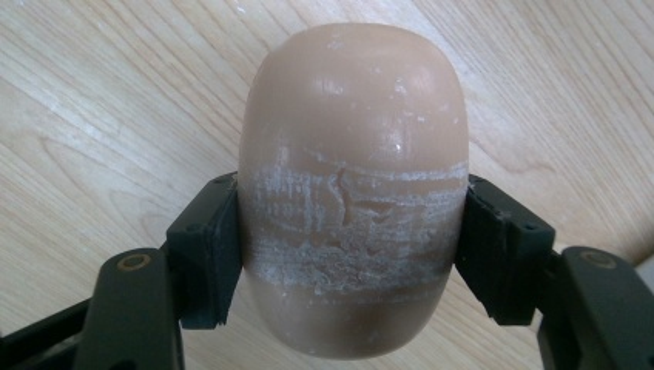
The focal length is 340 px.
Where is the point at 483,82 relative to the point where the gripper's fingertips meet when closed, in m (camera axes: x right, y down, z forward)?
(0.050, -0.045, 0.013)

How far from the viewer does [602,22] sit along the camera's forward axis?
120 mm

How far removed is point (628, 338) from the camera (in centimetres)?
4.8

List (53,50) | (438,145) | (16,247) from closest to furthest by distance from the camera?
(438,145) < (53,50) < (16,247)

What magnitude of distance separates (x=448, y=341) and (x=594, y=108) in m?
0.119

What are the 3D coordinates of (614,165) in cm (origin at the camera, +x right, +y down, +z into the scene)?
(11.9, -0.8, 13.7)

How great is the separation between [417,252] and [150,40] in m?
0.117

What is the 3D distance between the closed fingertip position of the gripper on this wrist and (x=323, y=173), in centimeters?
5.4

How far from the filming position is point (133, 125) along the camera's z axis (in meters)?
0.129

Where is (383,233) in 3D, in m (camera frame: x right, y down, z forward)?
(0.011, 0.009, 0.065)

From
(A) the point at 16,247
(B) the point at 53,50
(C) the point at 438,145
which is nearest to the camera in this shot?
(C) the point at 438,145

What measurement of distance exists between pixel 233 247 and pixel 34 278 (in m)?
0.134

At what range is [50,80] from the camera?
0.407 ft

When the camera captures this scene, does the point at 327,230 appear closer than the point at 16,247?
Yes

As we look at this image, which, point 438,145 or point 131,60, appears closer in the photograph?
point 438,145

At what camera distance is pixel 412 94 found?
0.061 m

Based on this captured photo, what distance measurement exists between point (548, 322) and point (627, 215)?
0.378 feet

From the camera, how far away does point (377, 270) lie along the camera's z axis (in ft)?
0.227

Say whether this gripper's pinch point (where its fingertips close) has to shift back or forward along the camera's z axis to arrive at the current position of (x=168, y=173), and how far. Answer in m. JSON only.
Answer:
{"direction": "forward", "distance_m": 0.023}

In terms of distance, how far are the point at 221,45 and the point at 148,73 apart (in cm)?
2.9

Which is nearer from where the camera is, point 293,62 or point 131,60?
point 293,62

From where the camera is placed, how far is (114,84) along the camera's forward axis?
4.90 inches

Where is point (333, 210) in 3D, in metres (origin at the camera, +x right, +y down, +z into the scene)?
(0.001, 0.005, 0.062)

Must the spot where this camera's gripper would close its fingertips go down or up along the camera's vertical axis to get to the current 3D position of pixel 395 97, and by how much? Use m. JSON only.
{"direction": "up", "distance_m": 0.022}

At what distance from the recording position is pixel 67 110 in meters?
0.127

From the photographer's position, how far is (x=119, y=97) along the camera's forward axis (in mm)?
126

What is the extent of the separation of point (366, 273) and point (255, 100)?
0.042 meters
